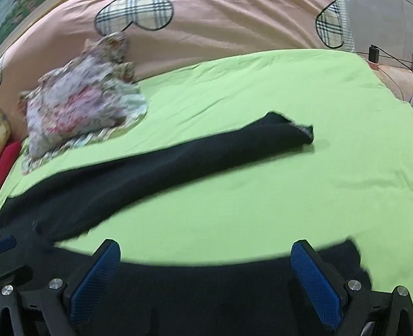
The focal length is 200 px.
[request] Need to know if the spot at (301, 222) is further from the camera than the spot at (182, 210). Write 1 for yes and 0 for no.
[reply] 0
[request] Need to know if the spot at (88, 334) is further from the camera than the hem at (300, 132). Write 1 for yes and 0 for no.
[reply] 0
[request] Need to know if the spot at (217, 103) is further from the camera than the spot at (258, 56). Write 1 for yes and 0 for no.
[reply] 0
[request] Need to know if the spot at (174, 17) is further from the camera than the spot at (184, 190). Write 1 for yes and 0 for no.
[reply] 1
